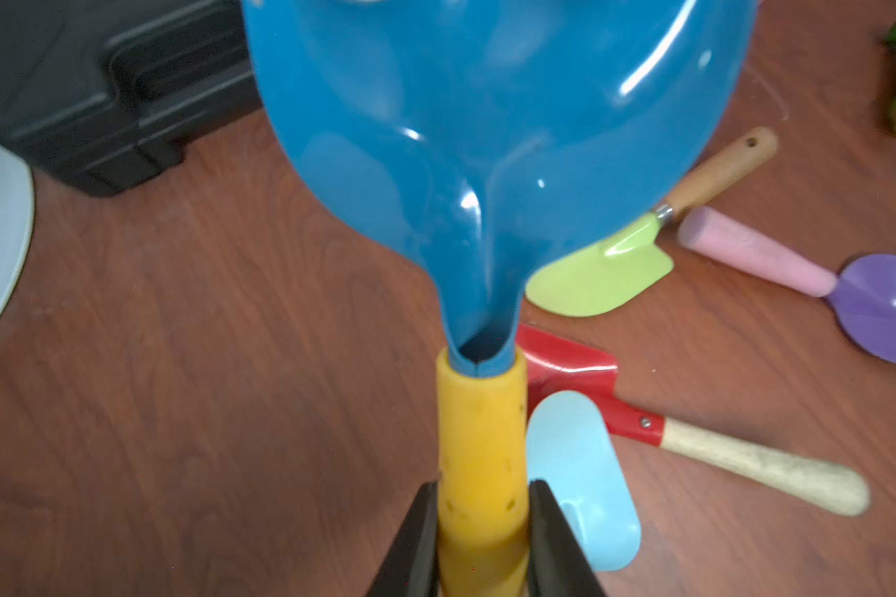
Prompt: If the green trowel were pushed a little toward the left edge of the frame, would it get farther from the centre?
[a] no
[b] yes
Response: [a] no

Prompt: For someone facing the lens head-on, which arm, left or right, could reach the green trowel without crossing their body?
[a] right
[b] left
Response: [b] left

